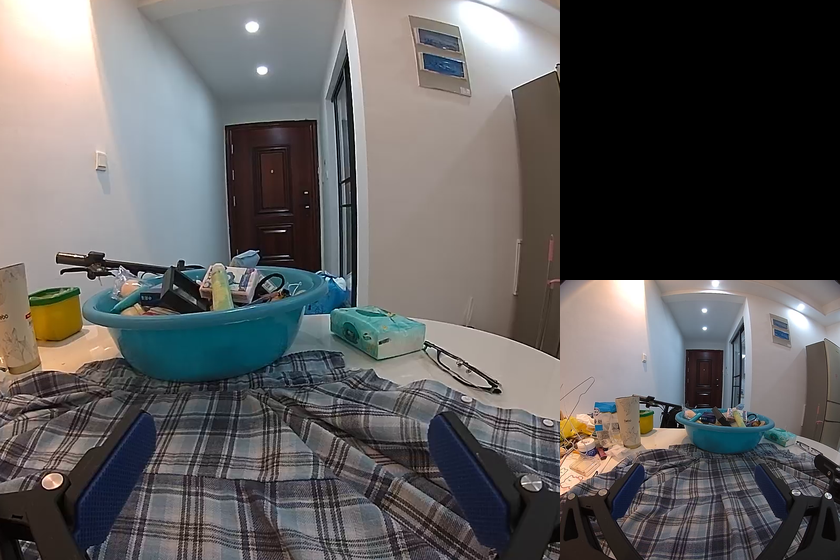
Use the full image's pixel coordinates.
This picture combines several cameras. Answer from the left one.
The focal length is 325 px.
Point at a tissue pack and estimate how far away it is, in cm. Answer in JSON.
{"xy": [378, 333], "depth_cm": 40.3}
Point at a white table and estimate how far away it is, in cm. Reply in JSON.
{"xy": [528, 357], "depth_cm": 38.2}
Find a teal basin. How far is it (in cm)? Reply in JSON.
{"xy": [201, 341], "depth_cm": 32.1}
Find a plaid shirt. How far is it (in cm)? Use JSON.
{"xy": [291, 473], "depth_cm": 22.0}
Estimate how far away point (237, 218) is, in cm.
401.6
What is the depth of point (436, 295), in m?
1.601
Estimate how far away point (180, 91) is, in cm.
203.2
